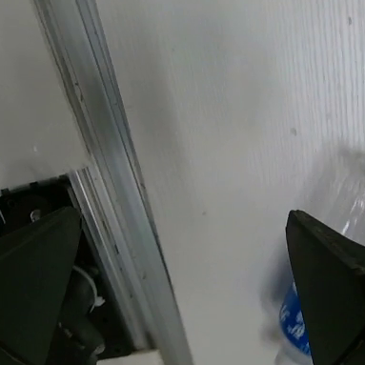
Prompt: how far in front of the tool tip is the blue-label bottle at (292, 319), along the approach
Response: 0.9 in

Prompt: How far must I translate sideways so my jaws align with the blue-label bottle at (292, 319)?
Response: right: 3.4 in

Prompt: State the lateral offset of the metal rail at (111, 190) with respect to the gripper tips.
Response: left: 2.8 in

Prompt: Please estimate how far the metal rail at (111, 190) lies ahead of the gripper tips along its pointing axis.
Response: 4.8 in

